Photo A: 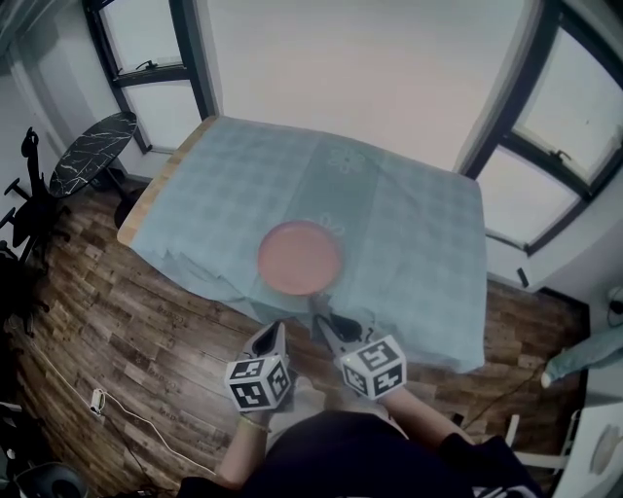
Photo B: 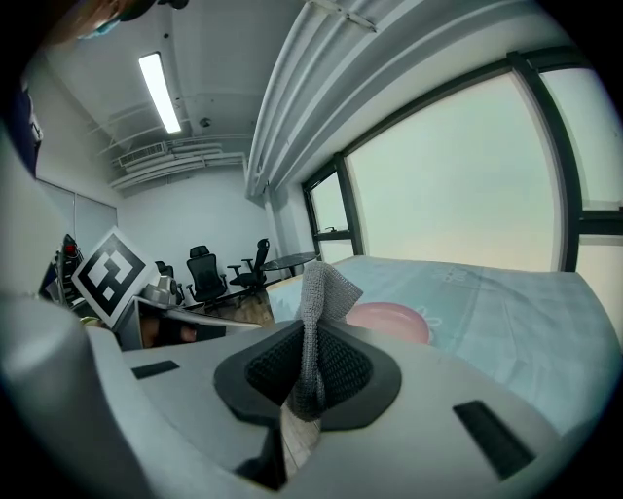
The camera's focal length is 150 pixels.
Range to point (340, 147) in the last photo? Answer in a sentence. The depth of point (340, 147) in the last photo is 1.32 meters.
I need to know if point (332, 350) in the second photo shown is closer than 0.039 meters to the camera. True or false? false
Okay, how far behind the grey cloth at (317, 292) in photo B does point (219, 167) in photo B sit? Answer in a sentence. The distance from the camera to point (219, 167) in photo B minus the distance to the grey cloth at (317, 292) in photo B comes out to 2.38 meters.
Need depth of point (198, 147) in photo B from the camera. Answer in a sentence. Seen from the camera, point (198, 147) in photo B lies at a depth of 1.93 meters.
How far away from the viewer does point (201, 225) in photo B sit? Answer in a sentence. Point (201, 225) in photo B has a depth from the camera of 2.36 meters.
